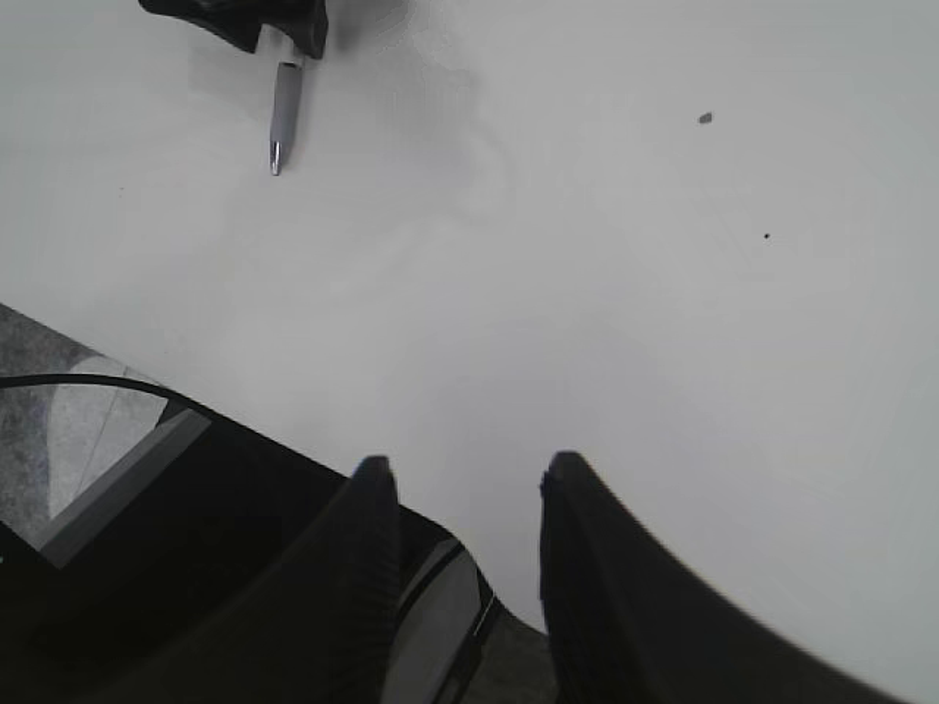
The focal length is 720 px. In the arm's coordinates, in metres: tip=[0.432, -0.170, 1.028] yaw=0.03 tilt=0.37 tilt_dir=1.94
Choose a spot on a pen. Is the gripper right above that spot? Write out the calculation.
Pen: at (282, 119)
Where the gripper would land: (518, 338)
Gap right in the image ≈ -0.120 m
Gap up in the image ≈ 0.111 m
Image right, in the arm's axes = (cos(yaw), sin(yaw)) = (cos(0.03), sin(0.03)) = (1.000, 0.030)
Image up, in the arm's axes = (-sin(yaw), cos(yaw)) = (-0.030, 1.000)
Move = gap right · image right + gap up · image up = -0.120 · (1.000, 0.030) + 0.111 · (-0.030, 1.000) = (-0.123, 0.107) m
Target = tip + move = (0.432, -0.170) + (-0.123, 0.107) = (0.309, -0.063) m
Length of the move = √((-0.123)² + 0.107²) = 0.163 m
Lined up (within 0.02 m)? 0.163 ≥ 0.02, so no
